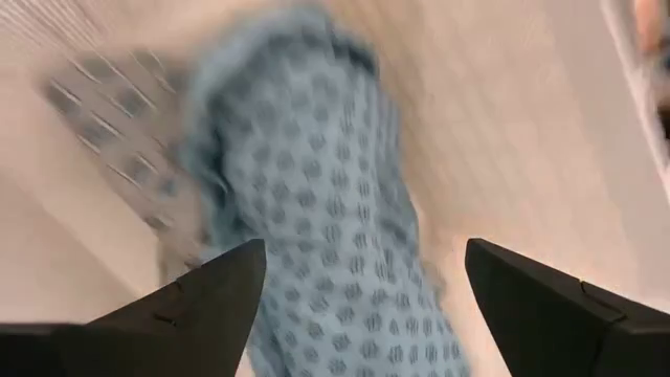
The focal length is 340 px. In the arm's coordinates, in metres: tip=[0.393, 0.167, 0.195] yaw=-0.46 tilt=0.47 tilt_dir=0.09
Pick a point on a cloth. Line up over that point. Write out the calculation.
Cloth: pixel (291, 157)
Spot straight below the gripper: (303, 214)
Offset right in the image ≈ -0.004 m
Offset up in the image ≈ 0.029 m
Image right, in the arm's axes = (cos(yaw), sin(yaw)) = (cos(-0.46), sin(-0.46)) = (0.896, -0.444)
Image up, in the arm's axes = (-sin(yaw), cos(yaw)) = (0.444, 0.896)
Move = offset right * image right + offset up * image up = -0.004 * (0.896, -0.444) + 0.029 * (0.444, 0.896) = (0.009, 0.028) m
New position = tip + move = (0.393, 0.167) + (0.009, 0.028) = (0.402, 0.195) m
Length of the move = sqrt(0.009^2 + 0.028^2) = 0.029 m
Lined up before moving (within 0.02 m)? 0.029 >= 0.02, so no
